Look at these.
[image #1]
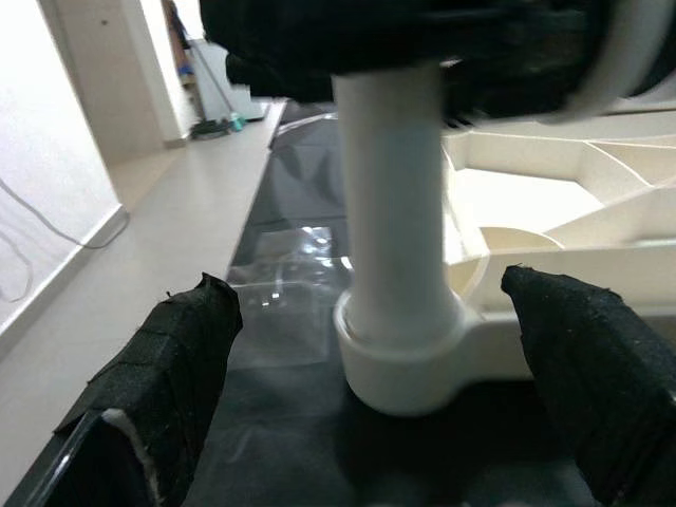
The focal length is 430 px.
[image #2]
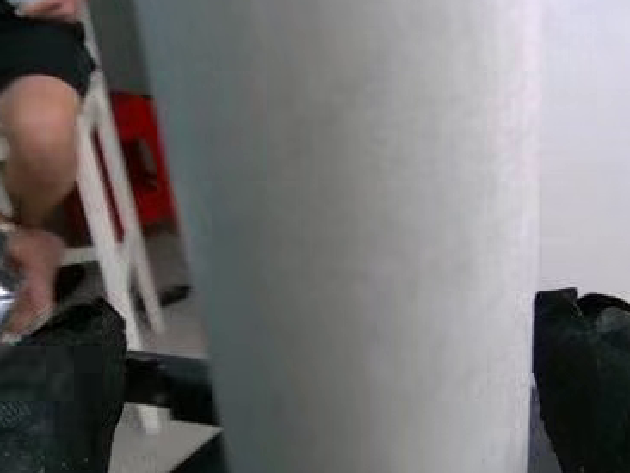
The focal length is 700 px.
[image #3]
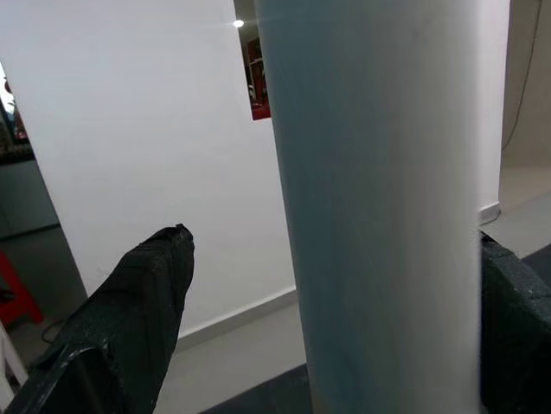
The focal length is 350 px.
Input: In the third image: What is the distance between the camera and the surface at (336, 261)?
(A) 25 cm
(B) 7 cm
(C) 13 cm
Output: B
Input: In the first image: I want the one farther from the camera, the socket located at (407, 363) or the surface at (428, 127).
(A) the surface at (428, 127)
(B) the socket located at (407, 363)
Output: B
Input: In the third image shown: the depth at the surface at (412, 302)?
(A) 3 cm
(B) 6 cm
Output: B
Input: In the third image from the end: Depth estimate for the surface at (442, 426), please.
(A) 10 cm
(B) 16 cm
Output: B
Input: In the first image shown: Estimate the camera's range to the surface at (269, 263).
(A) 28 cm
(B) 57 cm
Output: A
